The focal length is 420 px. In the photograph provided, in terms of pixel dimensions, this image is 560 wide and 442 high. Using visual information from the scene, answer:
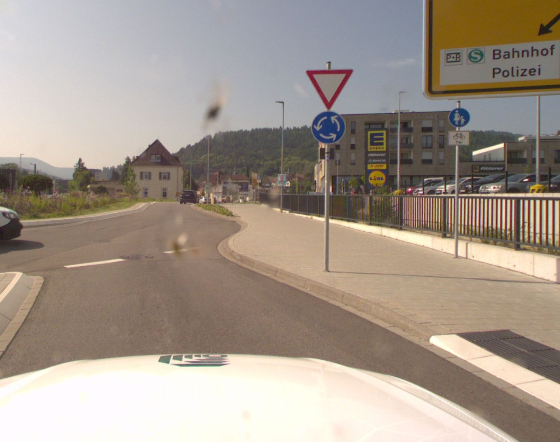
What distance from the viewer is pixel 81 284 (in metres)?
6.33

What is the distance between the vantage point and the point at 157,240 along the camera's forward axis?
12816 millimetres

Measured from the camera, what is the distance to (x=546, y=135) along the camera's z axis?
9189cm

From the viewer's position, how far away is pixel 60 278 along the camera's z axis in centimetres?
672

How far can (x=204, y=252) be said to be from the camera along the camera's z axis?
35.3 ft

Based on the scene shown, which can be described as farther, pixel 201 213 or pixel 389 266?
pixel 201 213

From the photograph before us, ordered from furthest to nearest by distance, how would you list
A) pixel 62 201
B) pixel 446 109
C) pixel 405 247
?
pixel 62 201
pixel 405 247
pixel 446 109

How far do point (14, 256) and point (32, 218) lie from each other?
8.39m

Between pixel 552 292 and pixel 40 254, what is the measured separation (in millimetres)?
9661

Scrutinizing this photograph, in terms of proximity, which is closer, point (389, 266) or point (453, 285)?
point (453, 285)

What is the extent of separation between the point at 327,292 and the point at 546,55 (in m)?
4.18

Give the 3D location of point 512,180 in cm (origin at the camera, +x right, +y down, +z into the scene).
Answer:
(1063, -201, 2314)

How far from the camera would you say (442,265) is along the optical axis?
29.0ft

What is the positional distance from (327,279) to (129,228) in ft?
34.7

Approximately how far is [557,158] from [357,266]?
9275 centimetres

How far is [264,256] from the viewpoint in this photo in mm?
9438

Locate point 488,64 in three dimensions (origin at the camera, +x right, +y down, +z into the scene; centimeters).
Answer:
(255, -199, 601)

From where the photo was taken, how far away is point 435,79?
19.9ft

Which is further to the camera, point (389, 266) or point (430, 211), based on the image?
point (430, 211)

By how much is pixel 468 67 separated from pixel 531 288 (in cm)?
324

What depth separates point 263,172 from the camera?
44.7 m

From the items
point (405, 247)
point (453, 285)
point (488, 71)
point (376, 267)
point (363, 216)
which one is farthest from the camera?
point (363, 216)

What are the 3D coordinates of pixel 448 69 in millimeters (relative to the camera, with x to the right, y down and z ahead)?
(2093, -1974, 6040)
